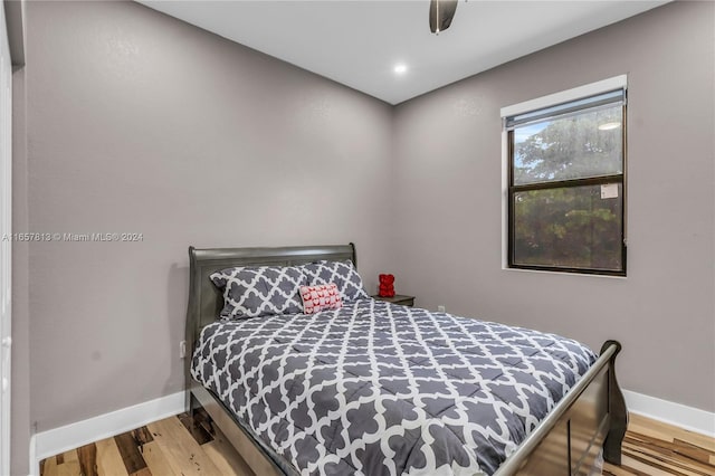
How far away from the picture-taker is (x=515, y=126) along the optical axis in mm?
3125

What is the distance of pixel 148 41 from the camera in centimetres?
240

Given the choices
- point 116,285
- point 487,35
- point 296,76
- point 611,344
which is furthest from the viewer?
point 296,76

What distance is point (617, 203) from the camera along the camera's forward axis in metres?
2.63

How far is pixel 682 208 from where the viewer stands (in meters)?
2.32

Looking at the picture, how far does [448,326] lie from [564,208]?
59.6 inches

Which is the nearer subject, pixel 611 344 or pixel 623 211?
pixel 611 344

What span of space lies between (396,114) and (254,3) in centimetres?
203

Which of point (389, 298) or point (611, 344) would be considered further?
point (389, 298)

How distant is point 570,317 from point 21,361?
3.34m

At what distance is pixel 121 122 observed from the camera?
2.29 metres

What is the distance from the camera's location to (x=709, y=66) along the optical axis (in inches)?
88.0

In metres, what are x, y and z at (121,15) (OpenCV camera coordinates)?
(-1.48, -1.40, 2.29)

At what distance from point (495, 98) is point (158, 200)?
281 centimetres

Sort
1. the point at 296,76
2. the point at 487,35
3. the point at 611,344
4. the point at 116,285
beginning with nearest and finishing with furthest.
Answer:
the point at 611,344 → the point at 116,285 → the point at 487,35 → the point at 296,76

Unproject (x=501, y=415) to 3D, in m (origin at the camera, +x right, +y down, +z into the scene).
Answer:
(0.47, 0.58, 1.21)

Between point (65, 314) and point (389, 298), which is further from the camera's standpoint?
point (389, 298)

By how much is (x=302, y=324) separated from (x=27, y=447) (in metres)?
1.36

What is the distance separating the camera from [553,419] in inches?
47.0

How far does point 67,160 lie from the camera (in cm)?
210

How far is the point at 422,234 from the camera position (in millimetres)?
3775

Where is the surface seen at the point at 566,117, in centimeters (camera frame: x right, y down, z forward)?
(164, -94, 287)

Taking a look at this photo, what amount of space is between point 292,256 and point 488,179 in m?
1.85
